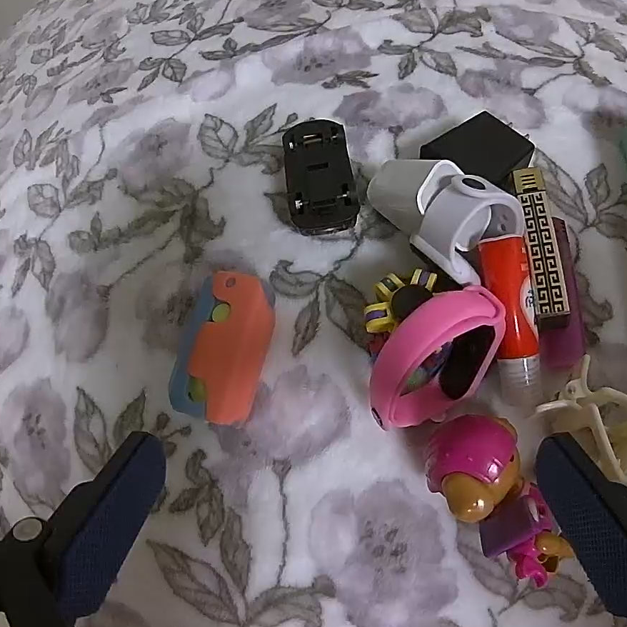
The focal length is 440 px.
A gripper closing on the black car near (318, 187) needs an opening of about 0.034m.
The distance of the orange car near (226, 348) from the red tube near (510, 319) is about 0.121m.
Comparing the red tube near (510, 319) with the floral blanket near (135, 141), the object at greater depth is the floral blanket.
